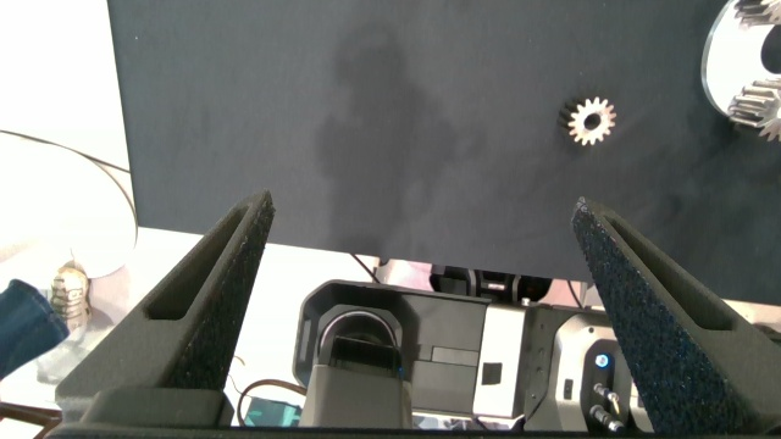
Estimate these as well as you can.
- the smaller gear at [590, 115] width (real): 4.1 cm.
